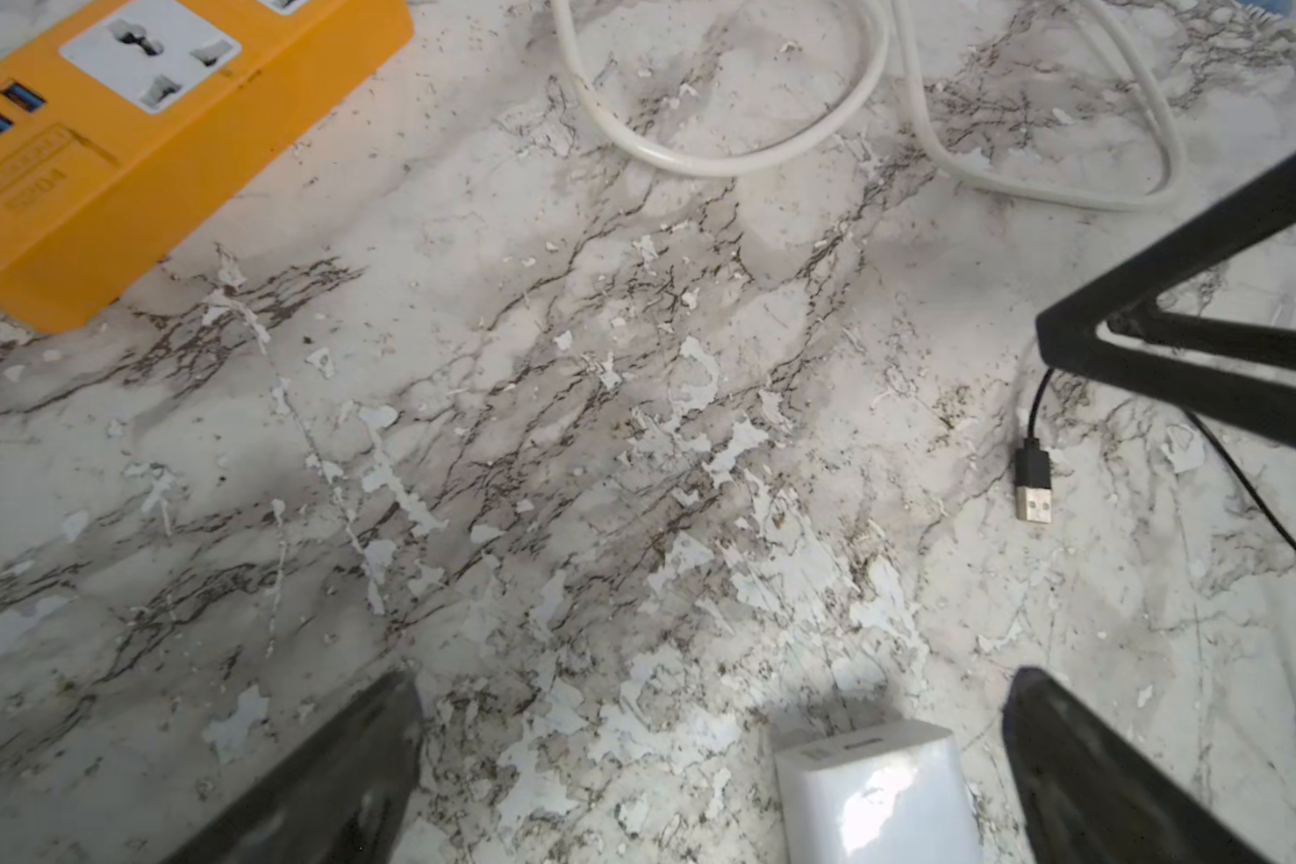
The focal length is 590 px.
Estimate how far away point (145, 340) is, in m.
0.179
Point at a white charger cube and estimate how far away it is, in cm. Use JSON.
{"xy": [873, 789], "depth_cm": 16.2}
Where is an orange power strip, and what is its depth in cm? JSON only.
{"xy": [48, 178], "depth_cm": 15.9}
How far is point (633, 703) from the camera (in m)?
0.177
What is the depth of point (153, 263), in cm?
18.5
